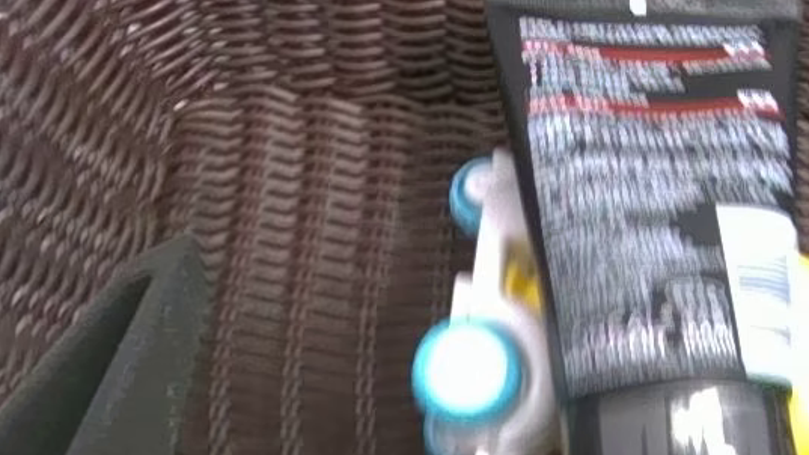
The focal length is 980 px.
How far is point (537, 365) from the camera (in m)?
0.228
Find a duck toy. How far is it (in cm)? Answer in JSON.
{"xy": [494, 378], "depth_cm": 22.1}
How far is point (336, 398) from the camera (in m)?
0.282
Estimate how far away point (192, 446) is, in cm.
27.7
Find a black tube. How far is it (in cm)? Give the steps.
Pixel: (660, 243)
Edges: (537, 266), (796, 266)
Span in pixels = 796 − 537 = 259 px
Real span ≈ 5.5 cm
Distance = focal length × real span ÷ span in pixels = 980 × 5.5 ÷ 259 = 20.8 cm
